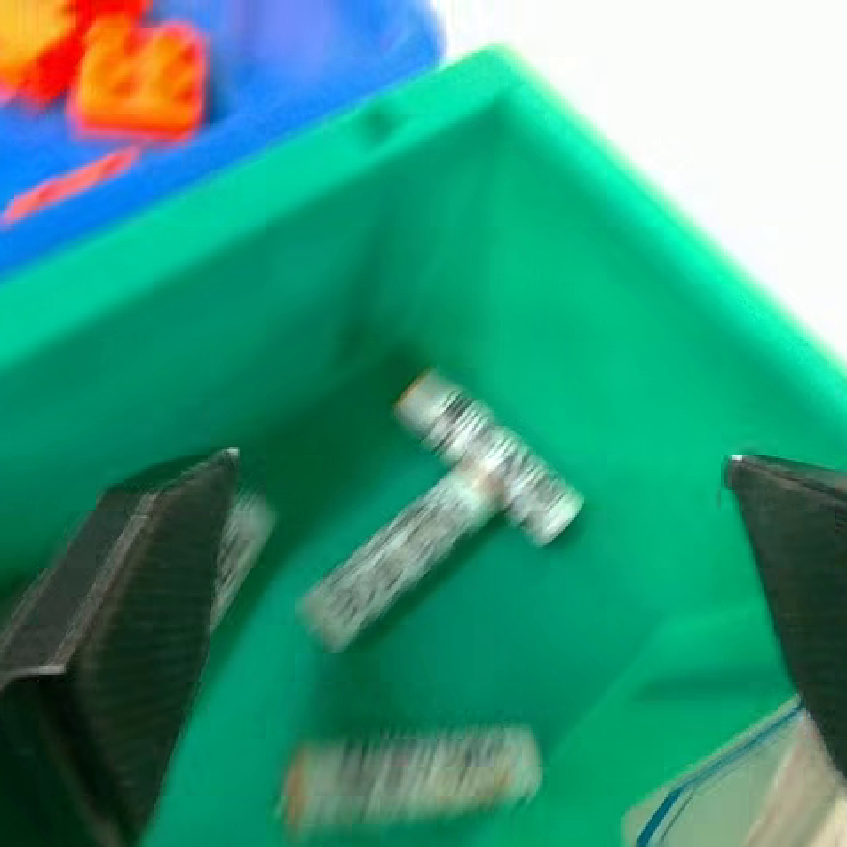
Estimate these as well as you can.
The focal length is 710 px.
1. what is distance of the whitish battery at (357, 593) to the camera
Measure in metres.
about 0.165 m
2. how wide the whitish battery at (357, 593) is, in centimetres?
about 1.5 cm
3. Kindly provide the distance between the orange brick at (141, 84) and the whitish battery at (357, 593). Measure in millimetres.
about 149 mm
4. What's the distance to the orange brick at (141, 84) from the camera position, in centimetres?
about 19.2 cm
